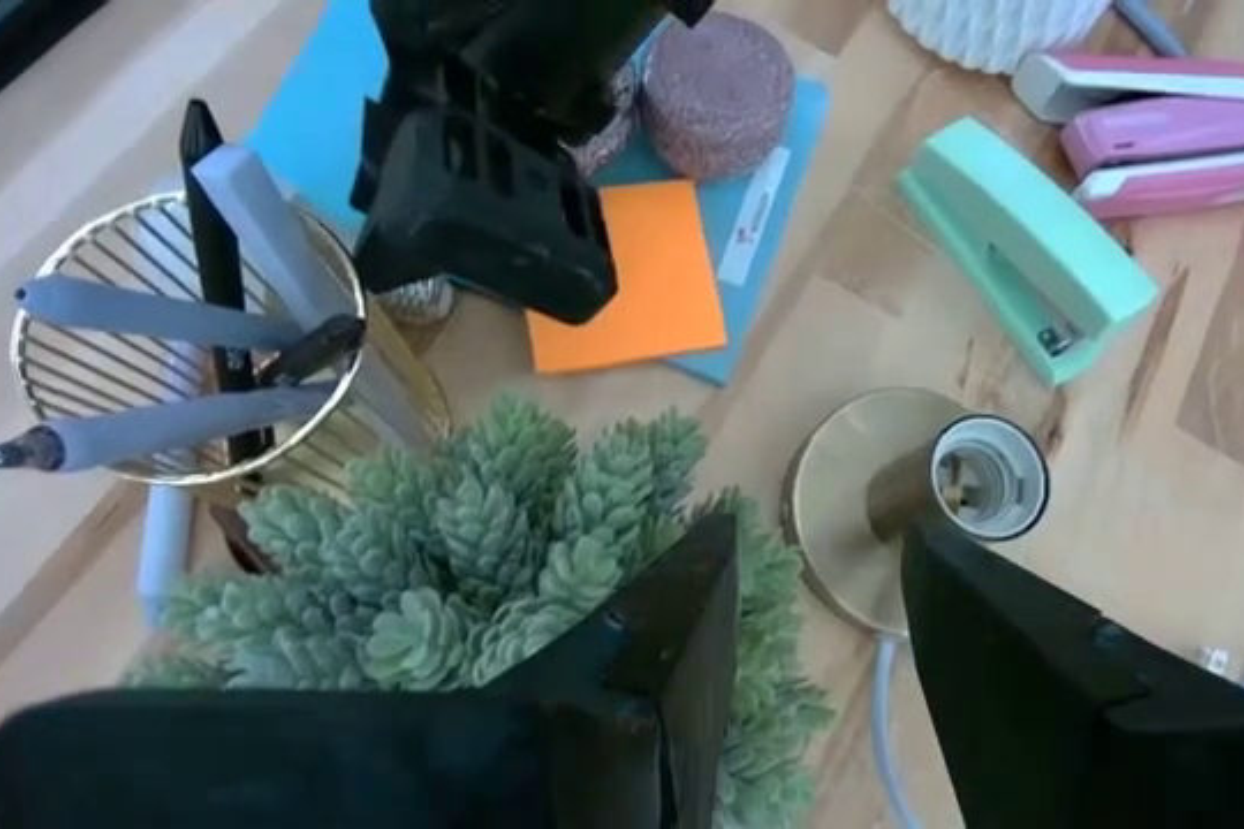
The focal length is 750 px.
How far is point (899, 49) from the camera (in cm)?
36.6
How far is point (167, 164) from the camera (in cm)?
29.4
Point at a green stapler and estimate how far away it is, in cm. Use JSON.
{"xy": [1026, 231], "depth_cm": 29.5}
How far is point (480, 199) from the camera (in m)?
0.16
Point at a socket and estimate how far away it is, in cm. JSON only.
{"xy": [936, 489], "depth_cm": 23.1}
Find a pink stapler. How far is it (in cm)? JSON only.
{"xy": [1205, 116], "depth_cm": 34.6}
